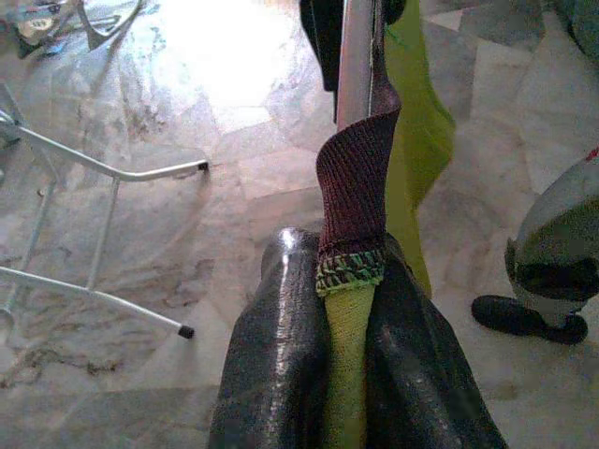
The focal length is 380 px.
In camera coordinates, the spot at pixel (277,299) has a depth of 6.3 cm.
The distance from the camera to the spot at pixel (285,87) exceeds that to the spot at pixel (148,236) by 17.6 cm.
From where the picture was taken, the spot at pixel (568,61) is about 101.7 cm away.
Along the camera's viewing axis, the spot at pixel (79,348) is 92.4 cm out.
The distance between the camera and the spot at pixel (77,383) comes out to 88.5 cm.
